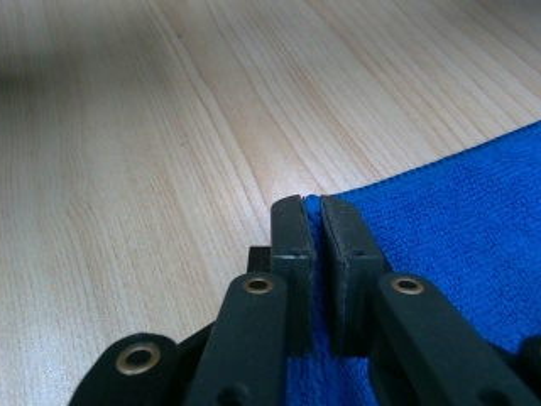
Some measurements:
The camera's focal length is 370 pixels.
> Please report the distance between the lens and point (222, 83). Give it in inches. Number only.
6
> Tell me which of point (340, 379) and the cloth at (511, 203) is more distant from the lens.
cloth at (511, 203)
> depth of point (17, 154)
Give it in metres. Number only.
0.15
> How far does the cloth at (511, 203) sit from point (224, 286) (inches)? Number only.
4
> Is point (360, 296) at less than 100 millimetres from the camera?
yes
